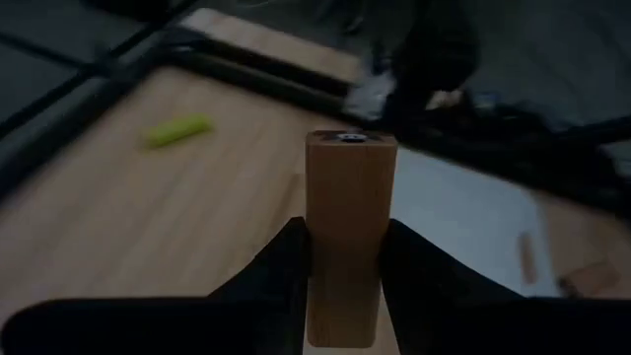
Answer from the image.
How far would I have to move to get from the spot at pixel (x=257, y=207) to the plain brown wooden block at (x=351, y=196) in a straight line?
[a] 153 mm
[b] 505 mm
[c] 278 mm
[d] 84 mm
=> [c] 278 mm
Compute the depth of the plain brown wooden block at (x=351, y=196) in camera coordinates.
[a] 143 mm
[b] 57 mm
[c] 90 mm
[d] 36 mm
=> [c] 90 mm
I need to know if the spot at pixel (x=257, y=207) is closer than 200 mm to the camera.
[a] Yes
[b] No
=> [b] No
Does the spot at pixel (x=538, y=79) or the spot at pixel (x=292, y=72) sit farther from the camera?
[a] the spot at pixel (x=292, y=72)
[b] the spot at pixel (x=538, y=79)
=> [b] the spot at pixel (x=538, y=79)
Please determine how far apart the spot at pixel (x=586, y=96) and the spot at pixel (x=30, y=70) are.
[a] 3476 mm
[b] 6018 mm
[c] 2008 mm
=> [a] 3476 mm
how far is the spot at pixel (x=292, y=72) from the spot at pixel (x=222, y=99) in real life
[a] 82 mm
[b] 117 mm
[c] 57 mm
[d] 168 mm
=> [b] 117 mm
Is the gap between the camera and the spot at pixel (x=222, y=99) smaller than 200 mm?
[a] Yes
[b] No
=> [b] No
